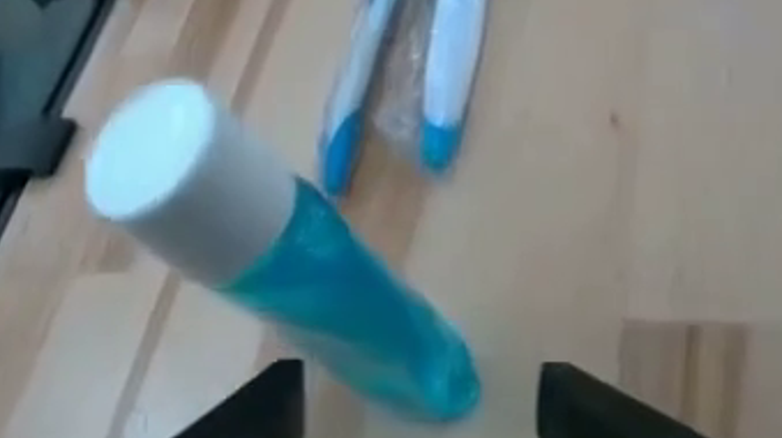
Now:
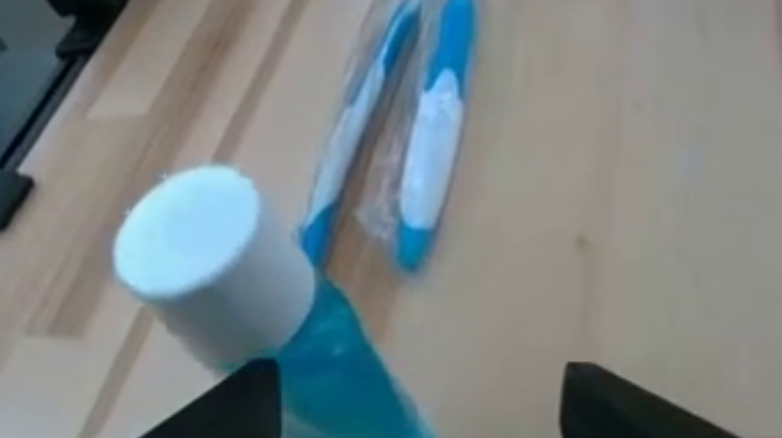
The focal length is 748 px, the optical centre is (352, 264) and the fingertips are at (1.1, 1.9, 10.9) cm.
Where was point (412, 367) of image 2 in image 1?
[440, 269]
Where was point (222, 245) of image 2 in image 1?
[178, 165]
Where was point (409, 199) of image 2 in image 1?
[432, 96]
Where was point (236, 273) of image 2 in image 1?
[195, 191]
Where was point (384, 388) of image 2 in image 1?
[385, 293]
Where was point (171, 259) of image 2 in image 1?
[131, 183]
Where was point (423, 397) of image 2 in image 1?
[445, 300]
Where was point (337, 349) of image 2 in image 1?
[324, 258]
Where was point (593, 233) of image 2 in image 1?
[626, 111]
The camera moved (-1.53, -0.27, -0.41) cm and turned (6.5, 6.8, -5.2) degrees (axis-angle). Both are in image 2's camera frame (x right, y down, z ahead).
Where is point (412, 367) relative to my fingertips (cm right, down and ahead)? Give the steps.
Match in image 1: (440, 269)
Lens distortion: small
Without the rotation = (440, 269) rotated by (-6.5, -6.8, 5.2) degrees = (347, 358)
Shift in x = 347 - 412 = -65 px
Pixels from centre = 347 - 352 = -5 px
Depth = (focal length * move right - pixels from centre * move ahead) / shift = (748 * (-1.53) - (-5) * (-0.41)) / (-65) = (-1144.44 - 2.05) / (-65) = -1146.49 / (-65) = 17.6 cm
Right of the camera = (x - centre x) * depth / focal length = (412 - 352) * 17.6 / 748 = 1.4 cm
Down from the camera = (y - centre y) * depth / focal length = (367 - 264) * 17.6 / 748 = 2.4 cm
Offset = (right, down, depth) - fingertips = (1.4, 2.4, 17.6) - (1.1, 1.9, 10.9) = (0.3, 0.5, 6.7) cm
Between the fingers? no
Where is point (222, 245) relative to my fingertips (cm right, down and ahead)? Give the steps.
Match in image 1: (178, 165)
Lens distortion: small
Without the rotation = (178, 165) rotated by (-6.5, -6.8, 5.2) degrees = (90, 229)
Shift in x = 90 - 222 = -132 px
Pixels from centre = 90 - 352 = -262 px
Depth = (focal length * move right - pixels from centre * move ahead) / shift = (748 * (-1.53) - (-262) * (-0.41)) / (-132) = (-1144.44 - 107.42) / (-132) = -1251.86 / (-132) = 9.5 cm
Right of the camera = (x - centre x) * depth / focal length = (222 - 352) * 9.5 / 748 = -1.7 cm
Down from the camera = (y - centre y) * depth / focal length = (245 - 264) * 9.5 / 748 = -0.2 cm
Offset = (right, down, depth) - fingertips = (-1.7, -0.2, 9.5) - (1.1, 1.9, 10.9) = (-2.8, -2.1, -1.4) cm
Between the fingers? no
